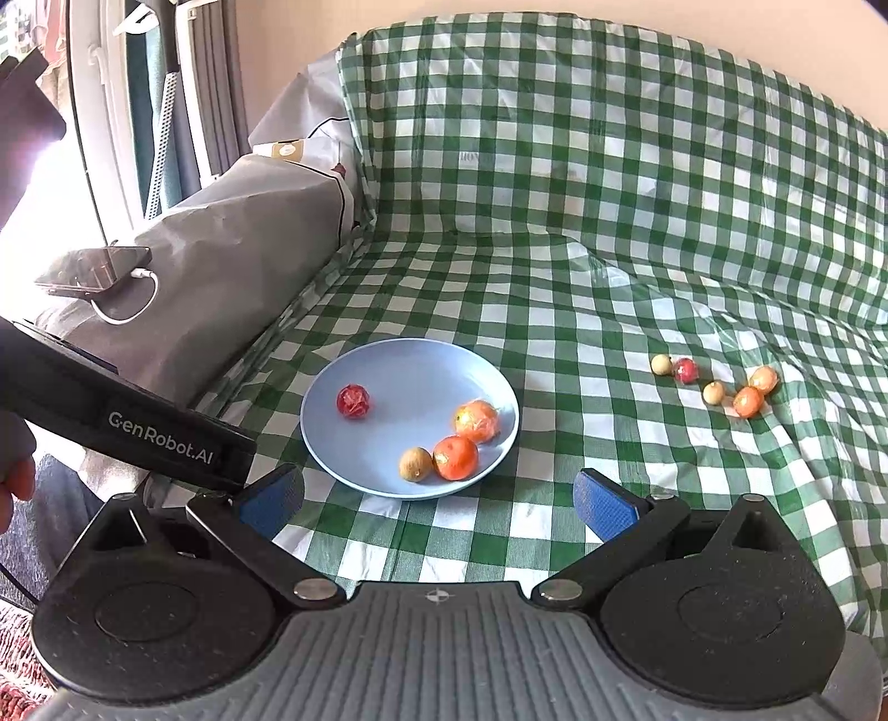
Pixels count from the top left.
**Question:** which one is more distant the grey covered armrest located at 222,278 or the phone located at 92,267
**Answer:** The grey covered armrest

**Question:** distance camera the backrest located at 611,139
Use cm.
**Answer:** 55.6 cm

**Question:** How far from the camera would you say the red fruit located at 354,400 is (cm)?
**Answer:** 37.3 cm

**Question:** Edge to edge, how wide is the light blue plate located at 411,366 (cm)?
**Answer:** 19.8 cm

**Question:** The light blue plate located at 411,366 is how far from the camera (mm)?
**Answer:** 436 mm

